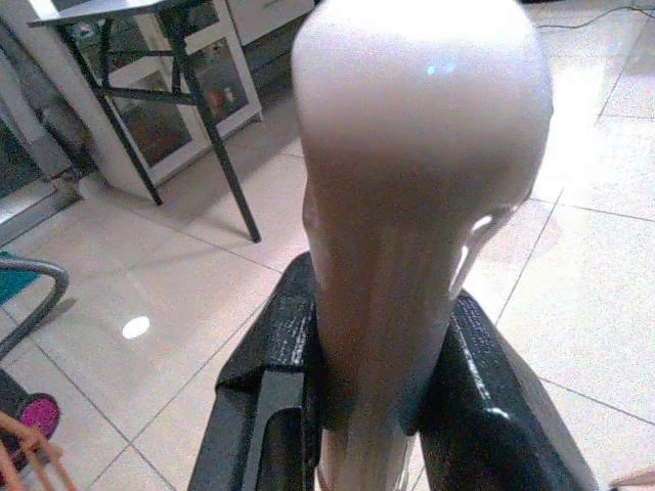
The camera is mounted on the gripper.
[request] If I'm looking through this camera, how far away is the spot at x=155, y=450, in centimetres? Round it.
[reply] 81 cm
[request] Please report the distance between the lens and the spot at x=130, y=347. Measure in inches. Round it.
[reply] 40 in
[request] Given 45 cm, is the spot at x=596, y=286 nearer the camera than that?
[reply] no
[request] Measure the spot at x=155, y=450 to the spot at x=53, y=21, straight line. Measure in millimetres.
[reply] 1032 mm
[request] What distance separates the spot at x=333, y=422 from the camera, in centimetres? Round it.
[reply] 7 cm
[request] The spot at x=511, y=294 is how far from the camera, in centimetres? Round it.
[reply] 89 cm
